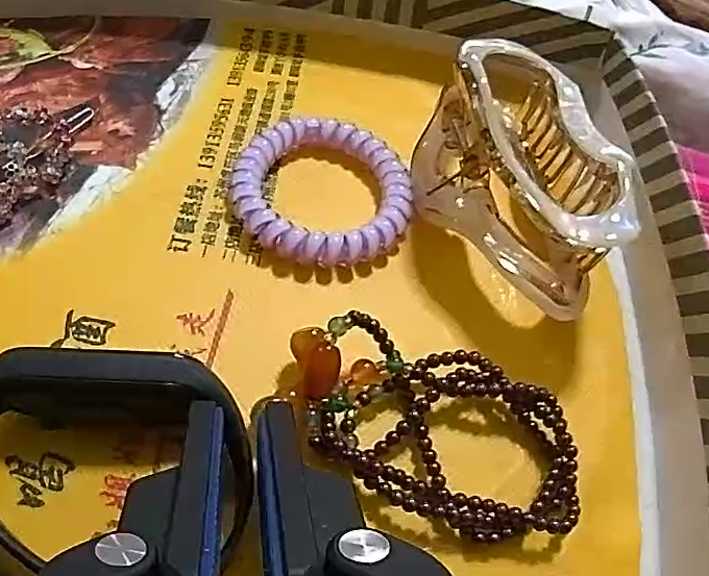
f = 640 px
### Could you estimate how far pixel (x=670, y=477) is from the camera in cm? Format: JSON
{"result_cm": 14.4}

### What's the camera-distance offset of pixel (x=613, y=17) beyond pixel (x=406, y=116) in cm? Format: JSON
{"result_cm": 19.8}

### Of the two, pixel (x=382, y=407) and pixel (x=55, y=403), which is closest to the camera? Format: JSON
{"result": "pixel (x=55, y=403)"}

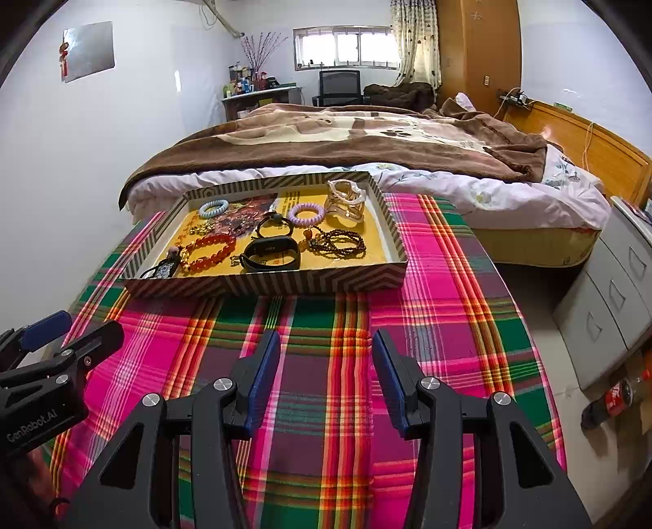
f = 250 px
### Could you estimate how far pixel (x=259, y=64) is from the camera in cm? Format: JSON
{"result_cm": 198.0}

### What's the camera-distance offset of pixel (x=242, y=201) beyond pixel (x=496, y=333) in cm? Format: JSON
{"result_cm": 20.7}

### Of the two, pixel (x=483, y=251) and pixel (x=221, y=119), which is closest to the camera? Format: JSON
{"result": "pixel (x=483, y=251)"}

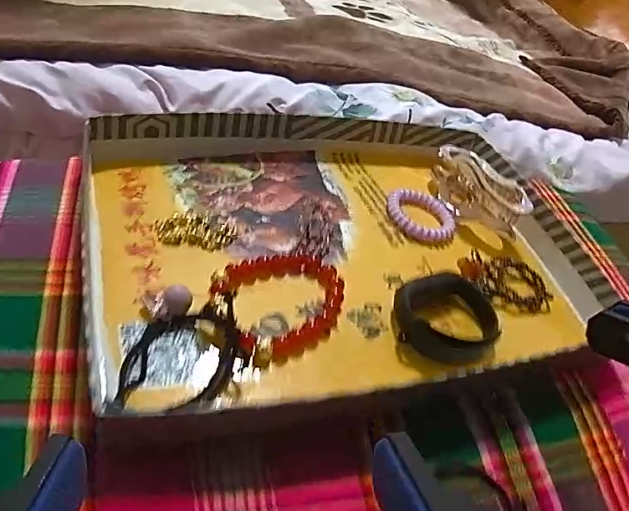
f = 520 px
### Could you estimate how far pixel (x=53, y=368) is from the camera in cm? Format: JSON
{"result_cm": 20.9}

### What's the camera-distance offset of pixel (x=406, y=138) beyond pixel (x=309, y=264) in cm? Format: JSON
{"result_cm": 13.0}

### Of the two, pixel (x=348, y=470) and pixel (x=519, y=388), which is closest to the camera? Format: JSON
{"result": "pixel (x=348, y=470)"}

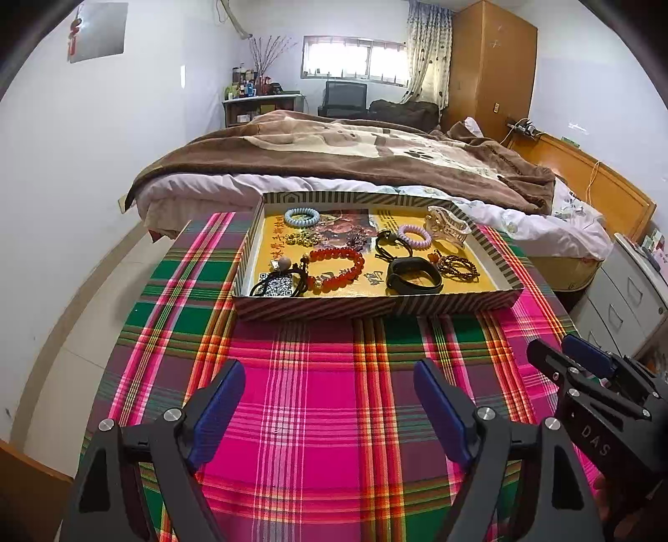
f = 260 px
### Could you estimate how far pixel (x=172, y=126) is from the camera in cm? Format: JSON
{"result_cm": 126.6}

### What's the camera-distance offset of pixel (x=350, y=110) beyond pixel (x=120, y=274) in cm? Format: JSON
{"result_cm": 114.5}

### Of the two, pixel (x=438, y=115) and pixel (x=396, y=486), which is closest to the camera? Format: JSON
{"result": "pixel (x=396, y=486)"}

